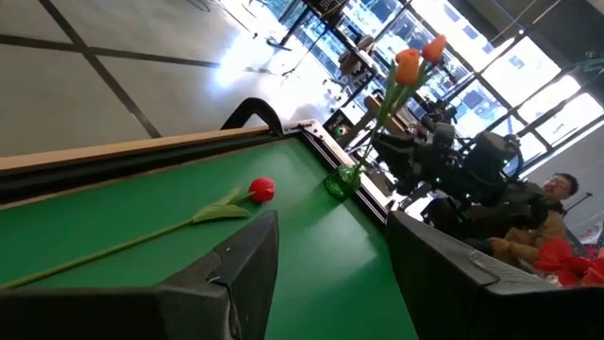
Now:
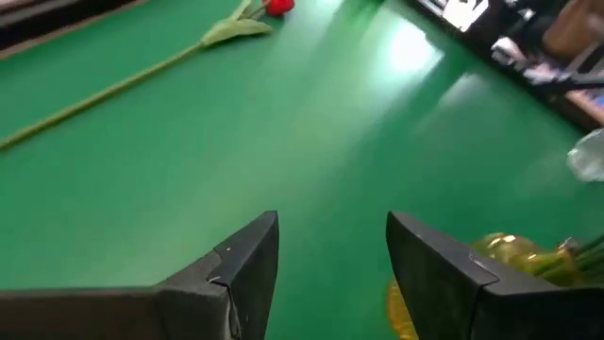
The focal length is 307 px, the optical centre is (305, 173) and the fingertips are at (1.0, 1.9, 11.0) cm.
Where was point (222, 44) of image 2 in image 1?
[208, 222]
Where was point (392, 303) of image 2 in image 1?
out of view
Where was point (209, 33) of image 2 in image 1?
[201, 213]
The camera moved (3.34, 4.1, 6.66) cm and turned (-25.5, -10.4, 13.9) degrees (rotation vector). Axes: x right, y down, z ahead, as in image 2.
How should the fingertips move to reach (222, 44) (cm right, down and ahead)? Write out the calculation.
Match in image 1: (208, 222)
Lens distortion: small
With the camera's turn undone = (208, 222) rotated by (25.5, 10.4, -13.9) degrees = (263, 99)
Shift in y = 99 − 44 = 55 px
Pixels from centre = 99 − 173 = -74 px
Depth = (focal length × move down − pixels from centre × move ahead) ÷ shift = (307 × 4.1 − (-74) × 6.66) ÷ 55 = (1258.7 − (-492.84)) ÷ 55 = 1751.54 ÷ 55 = 31.8 cm
Right of the camera = (x − centre x) × depth ÷ focal length = (222 − 305) × 31.8 ÷ 307 = -8.6 cm
Down from the camera = (y − centre y) × depth ÷ focal length = (44 − 173) × 31.8 ÷ 307 = -13.4 cm
Offset = (right, down, depth) − fingertips = (-8.6, -13.4, 31.8) − (1.0, 1.9, 11.0) = (-9.6, -15.3, 20.8) cm
Between the fingers? no
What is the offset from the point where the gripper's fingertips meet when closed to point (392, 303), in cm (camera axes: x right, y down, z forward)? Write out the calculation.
Match in image 1: out of view, so can't triangulate
Depth ≈ 23.3 cm
Right of the camera ≈ 6.7 cm
Down from the camera ≈ 10.0 cm
Offset = (right, down, depth) − fingertips = (6.7, 10.0, 23.3) − (1.0, 1.9, 11.0) = (5.7, 8.1, 12.3) cm
Between the fingers? no
